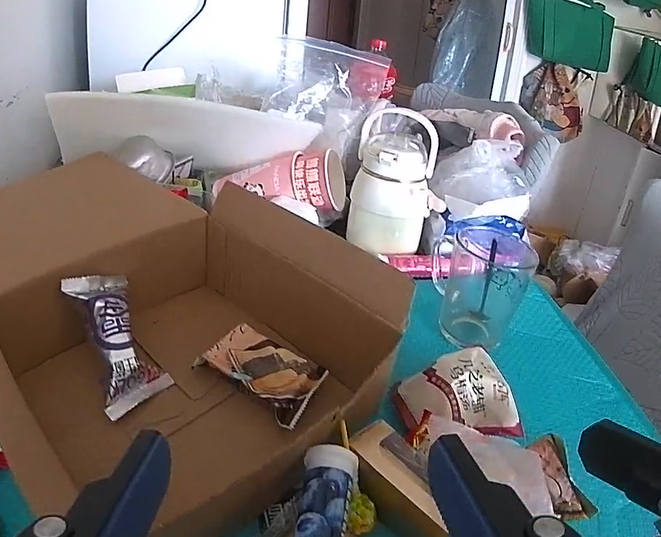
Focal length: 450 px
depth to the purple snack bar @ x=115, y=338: 31.2 centimetres
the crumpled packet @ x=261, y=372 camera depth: 34.4 centimetres
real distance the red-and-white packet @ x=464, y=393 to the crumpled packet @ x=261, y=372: 16.5 centimetres
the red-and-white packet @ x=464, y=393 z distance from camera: 34.1 centimetres
